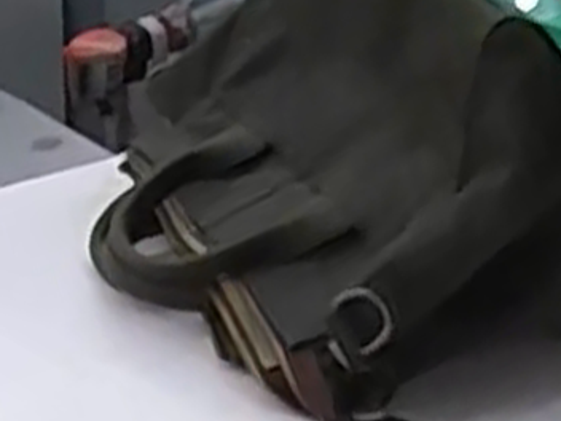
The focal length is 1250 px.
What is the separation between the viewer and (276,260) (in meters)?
0.64

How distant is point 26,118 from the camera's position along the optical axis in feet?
3.16

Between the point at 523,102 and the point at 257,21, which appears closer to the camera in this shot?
the point at 523,102

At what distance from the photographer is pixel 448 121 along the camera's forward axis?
60.7 centimetres

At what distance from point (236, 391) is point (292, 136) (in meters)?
0.17

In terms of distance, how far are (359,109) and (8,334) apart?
21.9 centimetres

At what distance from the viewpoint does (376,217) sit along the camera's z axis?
0.62 meters

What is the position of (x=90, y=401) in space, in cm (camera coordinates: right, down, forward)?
(-8.6, 8.6, 57.1)

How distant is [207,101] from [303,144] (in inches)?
4.14

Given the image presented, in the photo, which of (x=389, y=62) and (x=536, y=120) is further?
(x=389, y=62)

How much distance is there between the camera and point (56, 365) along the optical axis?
590 mm

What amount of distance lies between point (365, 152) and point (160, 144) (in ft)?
0.59

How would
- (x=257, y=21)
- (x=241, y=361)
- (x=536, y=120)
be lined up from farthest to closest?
(x=257, y=21)
(x=241, y=361)
(x=536, y=120)

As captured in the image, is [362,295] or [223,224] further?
[223,224]

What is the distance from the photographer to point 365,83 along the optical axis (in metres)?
0.68

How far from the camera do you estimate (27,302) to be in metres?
0.65

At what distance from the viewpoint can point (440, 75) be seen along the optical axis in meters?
0.61

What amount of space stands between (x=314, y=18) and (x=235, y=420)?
26.0 centimetres

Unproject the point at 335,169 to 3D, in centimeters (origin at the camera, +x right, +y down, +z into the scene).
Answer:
(3.0, -2.2, 68.4)

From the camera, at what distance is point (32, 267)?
2.252 feet

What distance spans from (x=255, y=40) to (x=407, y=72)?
0.14 metres

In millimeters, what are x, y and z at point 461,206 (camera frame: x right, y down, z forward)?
(82, -2, 571)

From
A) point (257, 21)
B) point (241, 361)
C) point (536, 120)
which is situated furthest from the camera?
point (257, 21)
